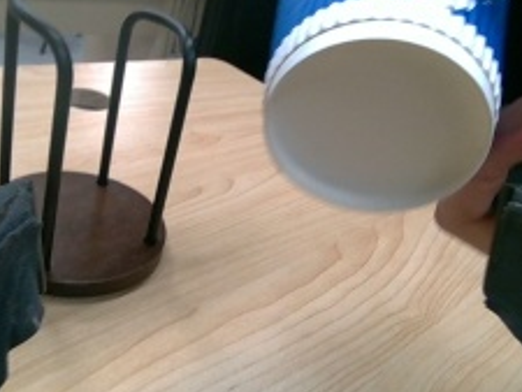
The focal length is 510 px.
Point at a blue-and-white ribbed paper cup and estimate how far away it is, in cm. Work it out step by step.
Pixel: (381, 77)
Endpoints: (273, 53), (498, 83)
Apparent size = sqrt((498 - 273)^2 + (83 - 53)^2) = 227 px
Physical size ≈ 5.3 cm
Distance from the camera = focal length * physical size / apparent size = 510 * 5.3 / 227 = 11.9 cm
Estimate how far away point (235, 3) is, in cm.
148.5
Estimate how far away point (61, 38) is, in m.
0.199
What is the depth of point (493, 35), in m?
0.120
